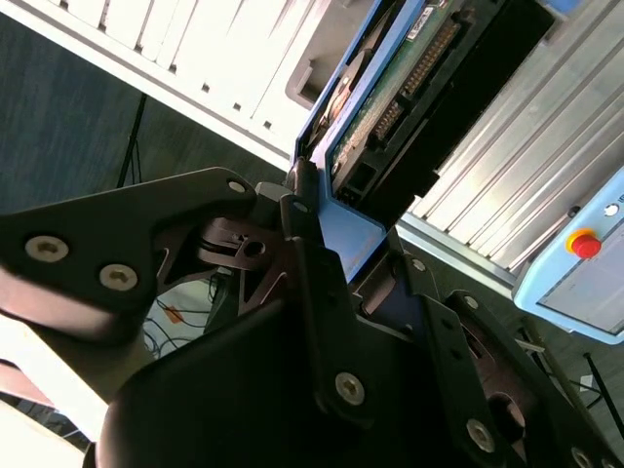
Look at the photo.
depth at the spot at pixel (201, 136): 1285 mm.
the spot at pixel (462, 90) distance from viewpoint: 112 mm.
the spot at pixel (445, 116) depth value: 116 mm.
the spot at pixel (439, 250) observed depth: 542 mm.
the spot at pixel (588, 343) depth from viewpoint: 1762 mm.
the spot at pixel (380, 241) vs the spot at pixel (186, 328) nearer camera: The spot at pixel (380, 241).
the spot at pixel (462, 90) distance from the spot at pixel (439, 250): 455 mm.
